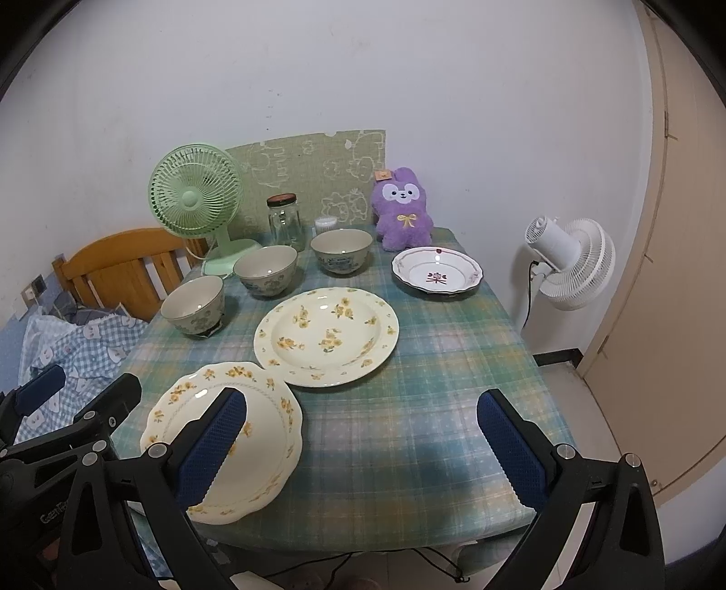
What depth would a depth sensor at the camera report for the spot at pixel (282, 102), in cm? Close to 53.6 cm.
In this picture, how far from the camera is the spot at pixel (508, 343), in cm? The depth is 38.3 cm.
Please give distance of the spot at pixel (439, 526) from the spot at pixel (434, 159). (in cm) roughly 75.8 cm
